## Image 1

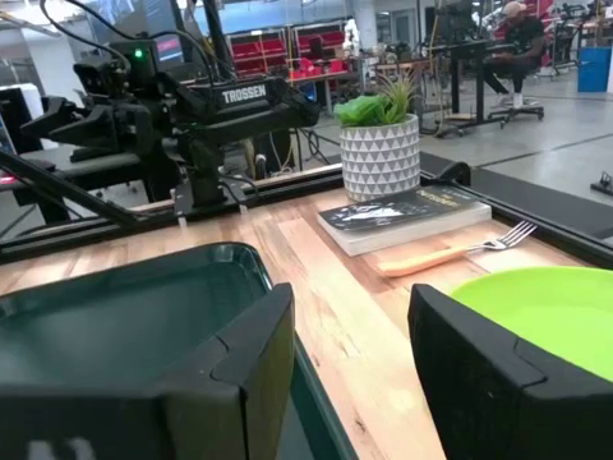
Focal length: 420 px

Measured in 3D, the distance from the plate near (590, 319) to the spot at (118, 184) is 40 in.
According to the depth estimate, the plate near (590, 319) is 14 in from the camera.
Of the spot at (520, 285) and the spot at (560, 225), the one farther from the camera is the spot at (560, 225).
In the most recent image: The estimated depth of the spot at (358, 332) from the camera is 15 in.
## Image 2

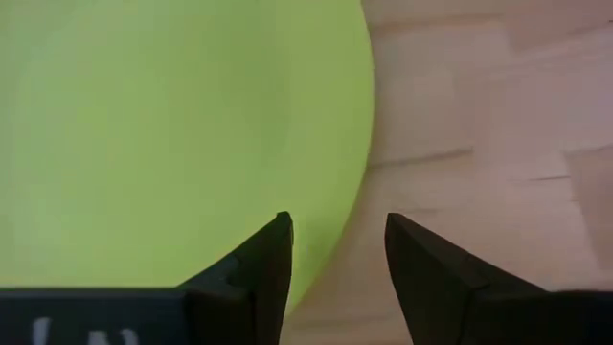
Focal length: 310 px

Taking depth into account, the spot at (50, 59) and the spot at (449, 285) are 9 in apart.
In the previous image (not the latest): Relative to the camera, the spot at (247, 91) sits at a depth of 29 in.
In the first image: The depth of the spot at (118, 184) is 41 in.
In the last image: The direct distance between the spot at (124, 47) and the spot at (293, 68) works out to 4 in.
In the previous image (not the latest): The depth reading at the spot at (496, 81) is 174 in.
